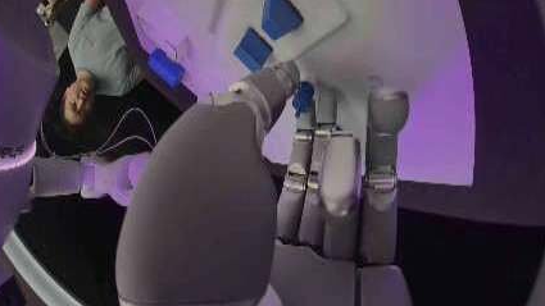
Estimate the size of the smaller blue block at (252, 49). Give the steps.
Real size ~ 1.9 cm
Edge pixels: (241, 42), (266, 59)
Size in the image = sqrt((266 - 241)**2 + (59 - 42)**2) = 30 px
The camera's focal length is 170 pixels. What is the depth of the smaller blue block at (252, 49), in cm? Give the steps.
Distance = focal length * real size / size in the image = 170 * 1.9 / 30 = 10.8 cm
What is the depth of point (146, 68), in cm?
44.6
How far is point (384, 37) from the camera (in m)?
0.072
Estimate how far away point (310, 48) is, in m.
0.107
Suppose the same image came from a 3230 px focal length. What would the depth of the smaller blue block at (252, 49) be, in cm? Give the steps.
Distance = focal length * real size / size in the image = 3230 * 1.9 / 30 = 204.6 cm
